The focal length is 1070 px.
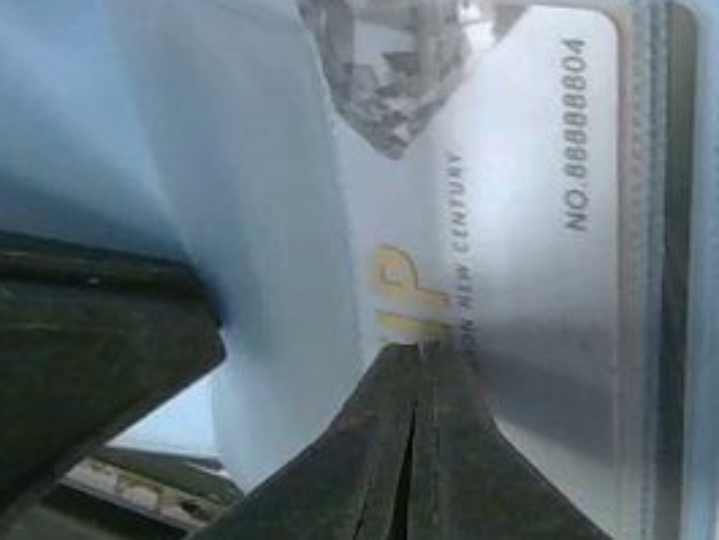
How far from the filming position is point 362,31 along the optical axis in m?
0.134

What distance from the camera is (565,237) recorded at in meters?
0.133

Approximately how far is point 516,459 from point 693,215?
45mm

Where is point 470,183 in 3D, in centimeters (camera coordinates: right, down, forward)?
(1.4, -1.1, 13.6)

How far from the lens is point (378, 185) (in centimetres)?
14.3

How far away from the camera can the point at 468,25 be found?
0.126m

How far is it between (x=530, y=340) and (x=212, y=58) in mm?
58

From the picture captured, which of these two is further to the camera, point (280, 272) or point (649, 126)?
point (280, 272)

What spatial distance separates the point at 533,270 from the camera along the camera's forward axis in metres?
0.138

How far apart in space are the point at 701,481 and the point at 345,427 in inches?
2.43

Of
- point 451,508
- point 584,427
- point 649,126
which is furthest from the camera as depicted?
point 584,427

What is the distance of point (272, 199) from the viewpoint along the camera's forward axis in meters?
0.154

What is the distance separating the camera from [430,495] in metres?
0.092

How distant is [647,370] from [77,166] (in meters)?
0.092

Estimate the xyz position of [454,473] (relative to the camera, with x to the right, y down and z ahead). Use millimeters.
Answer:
(9, 18, 96)

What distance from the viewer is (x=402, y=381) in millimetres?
127

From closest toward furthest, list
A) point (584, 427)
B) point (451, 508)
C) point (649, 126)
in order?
point (451, 508)
point (649, 126)
point (584, 427)

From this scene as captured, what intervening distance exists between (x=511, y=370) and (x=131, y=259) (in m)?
0.063

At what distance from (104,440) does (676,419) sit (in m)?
0.088

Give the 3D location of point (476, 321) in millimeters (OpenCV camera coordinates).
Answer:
(16, 7, 146)

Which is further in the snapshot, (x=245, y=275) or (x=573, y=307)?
(x=245, y=275)

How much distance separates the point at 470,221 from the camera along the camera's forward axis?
0.138 metres

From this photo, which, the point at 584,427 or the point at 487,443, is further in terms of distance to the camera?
the point at 584,427
